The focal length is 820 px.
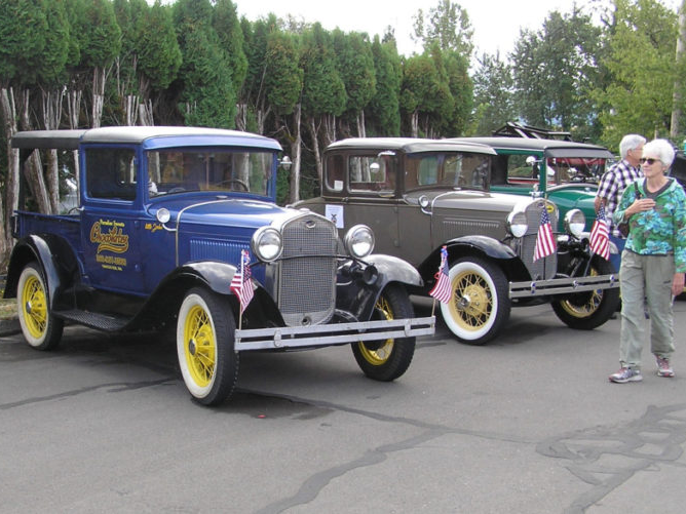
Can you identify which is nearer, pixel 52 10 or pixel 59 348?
pixel 59 348

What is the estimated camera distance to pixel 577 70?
41925mm

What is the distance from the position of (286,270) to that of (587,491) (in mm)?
2715

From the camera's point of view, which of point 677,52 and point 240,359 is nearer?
point 240,359

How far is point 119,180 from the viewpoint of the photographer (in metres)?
6.93

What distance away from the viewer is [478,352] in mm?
7446

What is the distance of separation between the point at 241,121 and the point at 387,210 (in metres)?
5.05

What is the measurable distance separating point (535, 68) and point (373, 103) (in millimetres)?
28278

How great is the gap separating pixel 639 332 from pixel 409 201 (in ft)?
10.9

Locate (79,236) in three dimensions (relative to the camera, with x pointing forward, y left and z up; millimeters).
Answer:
(7414, 2375, 185)

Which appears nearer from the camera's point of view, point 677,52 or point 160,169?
point 160,169

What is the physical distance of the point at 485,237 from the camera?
794 centimetres

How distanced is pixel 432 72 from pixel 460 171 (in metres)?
8.00

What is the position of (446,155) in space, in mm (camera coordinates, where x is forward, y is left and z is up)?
(9212, -1160, 1142)

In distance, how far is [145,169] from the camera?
6.70 metres

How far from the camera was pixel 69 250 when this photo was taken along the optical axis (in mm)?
7426

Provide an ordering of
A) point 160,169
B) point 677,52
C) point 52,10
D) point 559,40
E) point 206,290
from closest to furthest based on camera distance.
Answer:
point 206,290, point 160,169, point 52,10, point 677,52, point 559,40

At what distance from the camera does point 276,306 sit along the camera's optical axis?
5737mm

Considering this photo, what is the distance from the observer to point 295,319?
5991 millimetres

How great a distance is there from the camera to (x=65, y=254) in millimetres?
7446

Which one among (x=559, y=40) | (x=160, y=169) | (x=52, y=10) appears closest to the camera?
(x=160, y=169)

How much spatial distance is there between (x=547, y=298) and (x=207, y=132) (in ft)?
12.2

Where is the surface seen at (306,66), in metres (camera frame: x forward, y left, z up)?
(14.07, 0.62, 3.27)
